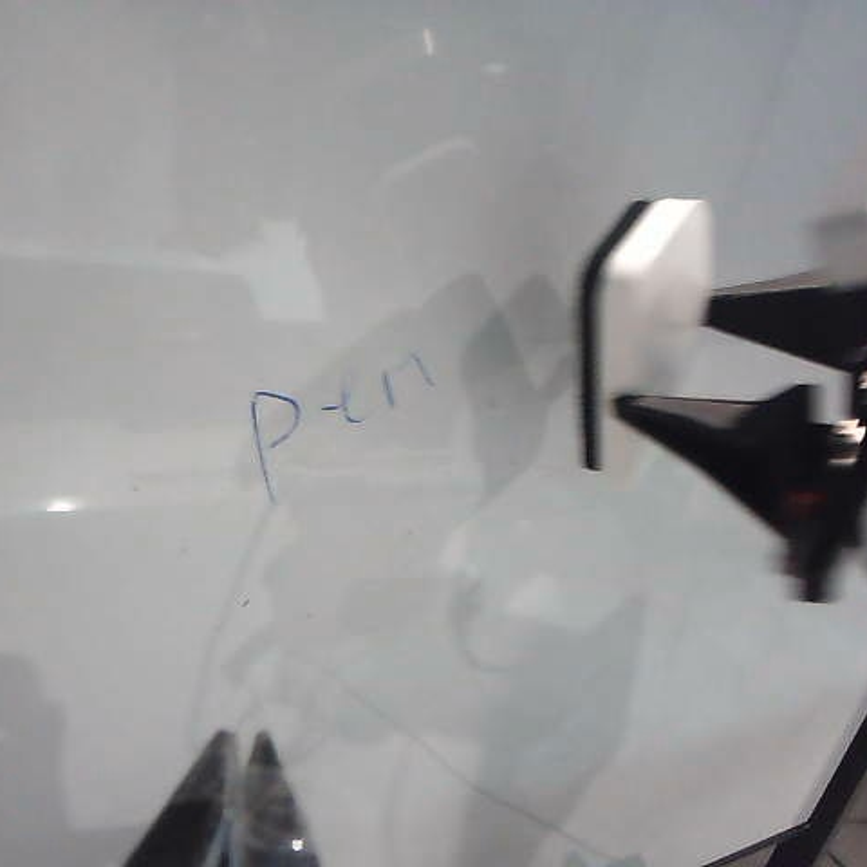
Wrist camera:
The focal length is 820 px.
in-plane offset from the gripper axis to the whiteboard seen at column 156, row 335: 58 millimeters to the left / 41 millimeters down
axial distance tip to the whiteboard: 233 millimeters
